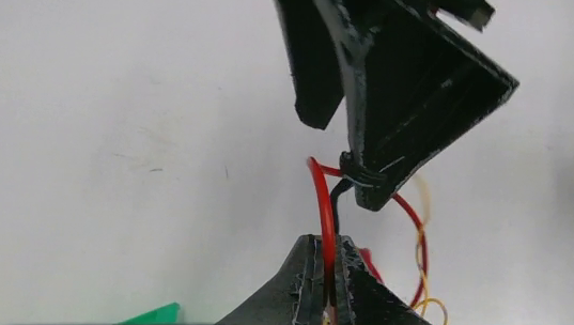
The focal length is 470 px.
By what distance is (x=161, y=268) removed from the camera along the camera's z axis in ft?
1.361

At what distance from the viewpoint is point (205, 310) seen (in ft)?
1.298

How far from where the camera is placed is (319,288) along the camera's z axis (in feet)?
0.322

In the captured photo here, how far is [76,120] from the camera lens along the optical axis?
0.490m

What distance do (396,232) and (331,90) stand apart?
0.198 metres

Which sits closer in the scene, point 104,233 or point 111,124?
point 104,233

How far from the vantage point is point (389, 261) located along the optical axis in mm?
397

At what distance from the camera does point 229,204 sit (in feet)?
1.425

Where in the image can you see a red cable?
(326, 210)

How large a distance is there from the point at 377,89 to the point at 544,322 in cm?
31.3

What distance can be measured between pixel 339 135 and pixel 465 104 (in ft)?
0.934

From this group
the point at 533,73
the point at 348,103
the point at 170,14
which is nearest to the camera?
the point at 348,103

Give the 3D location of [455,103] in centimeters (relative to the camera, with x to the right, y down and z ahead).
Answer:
(6.4, -2.3, 17.2)

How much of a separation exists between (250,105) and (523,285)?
1.009ft

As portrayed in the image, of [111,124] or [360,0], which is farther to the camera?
[111,124]

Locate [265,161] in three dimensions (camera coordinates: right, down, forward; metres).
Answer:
(-0.019, 0.000, 0.450)

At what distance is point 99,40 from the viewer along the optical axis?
0.533m

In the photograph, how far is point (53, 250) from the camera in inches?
17.01
